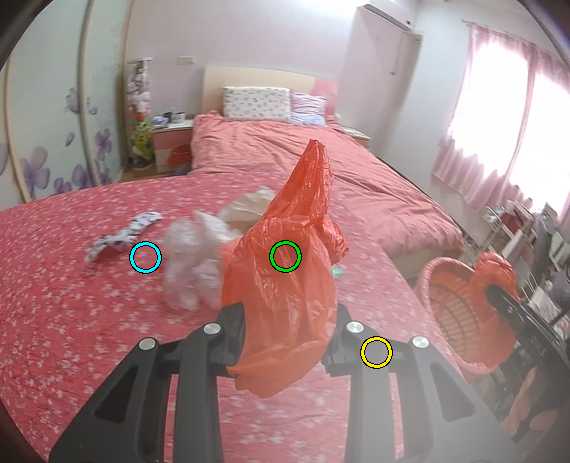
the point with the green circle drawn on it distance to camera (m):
0.093
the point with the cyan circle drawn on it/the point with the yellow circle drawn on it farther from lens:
point with the cyan circle drawn on it
